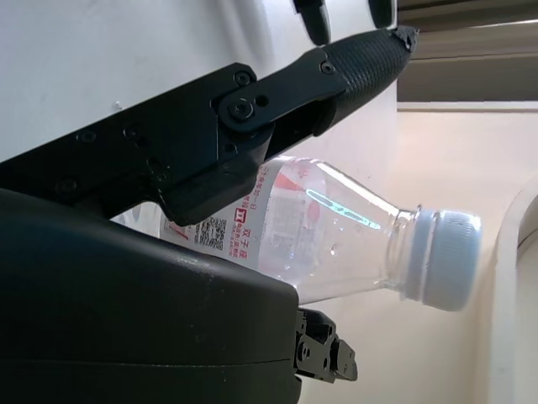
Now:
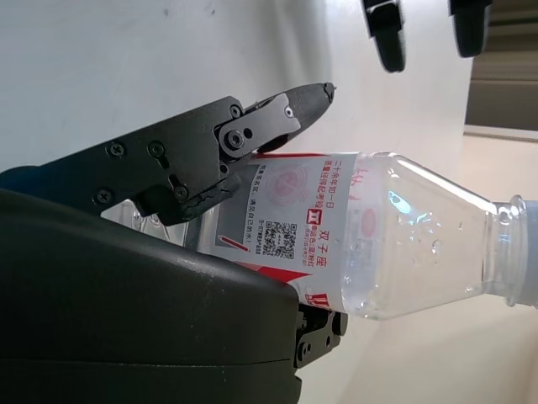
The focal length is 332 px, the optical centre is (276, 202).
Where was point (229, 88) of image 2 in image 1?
[183, 71]
